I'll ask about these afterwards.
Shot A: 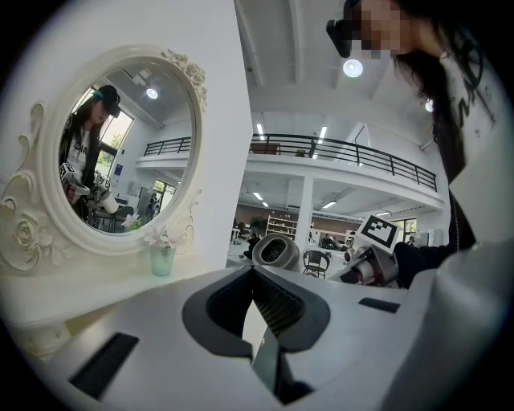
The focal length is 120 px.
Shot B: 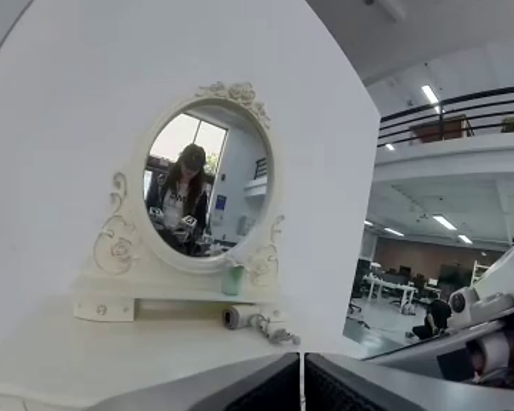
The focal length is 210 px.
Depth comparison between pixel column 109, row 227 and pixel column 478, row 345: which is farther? Pixel column 109, row 227 is further.
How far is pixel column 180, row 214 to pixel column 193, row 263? It comes to 0.17 m.
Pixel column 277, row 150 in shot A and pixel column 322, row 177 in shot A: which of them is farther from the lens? Pixel column 277, row 150 in shot A, it's more distant.
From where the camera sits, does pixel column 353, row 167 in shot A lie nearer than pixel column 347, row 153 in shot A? yes
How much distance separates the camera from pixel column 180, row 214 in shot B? That's 0.75 m.
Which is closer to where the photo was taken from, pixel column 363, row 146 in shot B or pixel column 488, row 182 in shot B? It looks like pixel column 363, row 146 in shot B is nearer.
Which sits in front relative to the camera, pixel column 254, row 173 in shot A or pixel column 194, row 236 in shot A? pixel column 194, row 236 in shot A
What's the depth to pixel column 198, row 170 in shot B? Around 0.78 m.
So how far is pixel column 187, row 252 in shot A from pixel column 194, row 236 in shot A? ~0.08 m
